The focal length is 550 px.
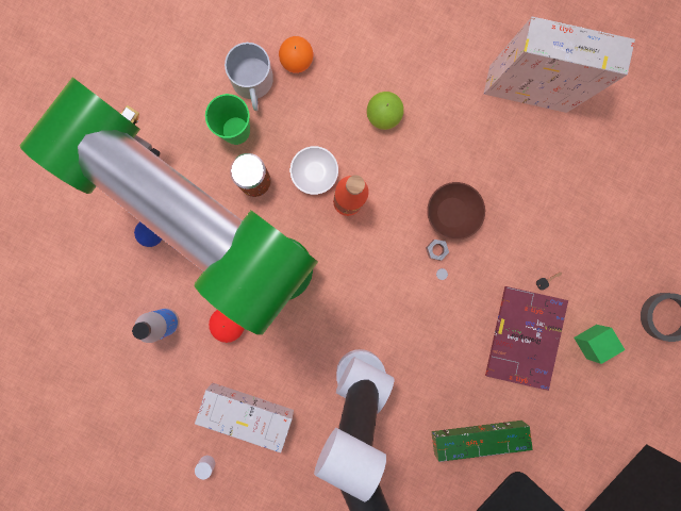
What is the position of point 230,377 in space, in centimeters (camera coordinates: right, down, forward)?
(-22.6, 24.9, 110.7)

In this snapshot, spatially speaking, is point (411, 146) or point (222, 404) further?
point (411, 146)

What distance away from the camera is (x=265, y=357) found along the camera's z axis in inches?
43.74

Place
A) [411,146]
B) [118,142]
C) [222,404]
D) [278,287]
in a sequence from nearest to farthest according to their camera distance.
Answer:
[278,287], [118,142], [222,404], [411,146]

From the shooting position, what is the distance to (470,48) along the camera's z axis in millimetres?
1143

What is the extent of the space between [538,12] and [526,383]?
29.90 inches

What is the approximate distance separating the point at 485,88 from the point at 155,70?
2.226 feet

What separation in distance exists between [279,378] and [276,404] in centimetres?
5.2

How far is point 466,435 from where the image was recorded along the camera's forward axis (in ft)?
3.55

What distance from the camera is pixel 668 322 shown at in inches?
45.18

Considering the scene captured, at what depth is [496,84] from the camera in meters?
1.08

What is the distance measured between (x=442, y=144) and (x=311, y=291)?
40.3 cm

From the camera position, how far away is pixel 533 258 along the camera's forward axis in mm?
1139

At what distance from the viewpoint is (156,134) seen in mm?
1111

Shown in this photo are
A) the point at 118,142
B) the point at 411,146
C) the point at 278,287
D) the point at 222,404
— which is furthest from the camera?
the point at 411,146

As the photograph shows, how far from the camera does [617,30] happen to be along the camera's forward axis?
1156 mm

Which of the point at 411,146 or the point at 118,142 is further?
the point at 411,146

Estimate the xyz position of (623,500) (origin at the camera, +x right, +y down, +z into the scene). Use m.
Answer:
(0.478, 0.417, 0.957)

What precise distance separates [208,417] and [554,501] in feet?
2.33

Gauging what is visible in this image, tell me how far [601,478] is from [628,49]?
0.82 meters

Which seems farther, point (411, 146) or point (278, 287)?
point (411, 146)

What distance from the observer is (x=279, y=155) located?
44.14 inches

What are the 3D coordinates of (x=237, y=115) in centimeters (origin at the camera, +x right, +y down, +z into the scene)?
(-21.0, -28.4, 110.3)
